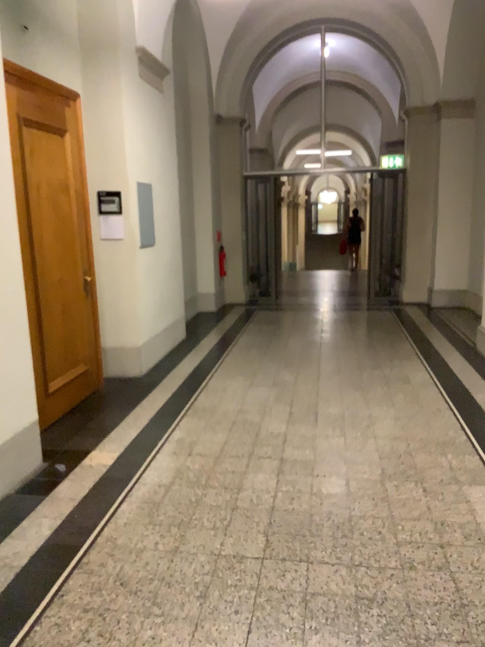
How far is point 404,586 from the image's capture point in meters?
2.21

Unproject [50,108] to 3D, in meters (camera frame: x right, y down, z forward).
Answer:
(-1.41, -1.54, 4.02)

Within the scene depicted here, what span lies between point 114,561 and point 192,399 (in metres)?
2.12

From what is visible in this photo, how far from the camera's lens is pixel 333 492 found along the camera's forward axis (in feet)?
9.66

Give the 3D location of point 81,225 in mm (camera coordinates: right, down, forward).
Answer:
(-1362, -775, 4602)

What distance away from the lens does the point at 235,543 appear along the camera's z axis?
8.28ft

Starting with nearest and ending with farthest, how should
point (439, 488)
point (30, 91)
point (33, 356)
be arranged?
point (439, 488)
point (33, 356)
point (30, 91)

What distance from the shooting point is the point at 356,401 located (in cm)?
434

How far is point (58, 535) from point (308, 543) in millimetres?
1196

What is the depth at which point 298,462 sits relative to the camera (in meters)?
3.31

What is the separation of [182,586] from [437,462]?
1.76m

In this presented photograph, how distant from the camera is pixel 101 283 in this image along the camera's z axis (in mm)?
4965

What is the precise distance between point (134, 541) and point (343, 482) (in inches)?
46.9

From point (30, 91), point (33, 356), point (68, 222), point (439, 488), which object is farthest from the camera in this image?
point (68, 222)

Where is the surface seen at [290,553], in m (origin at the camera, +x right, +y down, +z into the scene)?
(0.22, 1.07, 2.44)

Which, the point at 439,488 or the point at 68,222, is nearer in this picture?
the point at 439,488

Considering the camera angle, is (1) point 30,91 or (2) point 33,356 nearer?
(2) point 33,356

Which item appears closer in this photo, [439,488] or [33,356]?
[439,488]

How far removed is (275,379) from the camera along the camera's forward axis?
196 inches

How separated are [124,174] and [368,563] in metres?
3.83

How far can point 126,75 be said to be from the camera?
15.9 ft

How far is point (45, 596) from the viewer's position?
219cm

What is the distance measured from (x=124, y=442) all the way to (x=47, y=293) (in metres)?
1.23
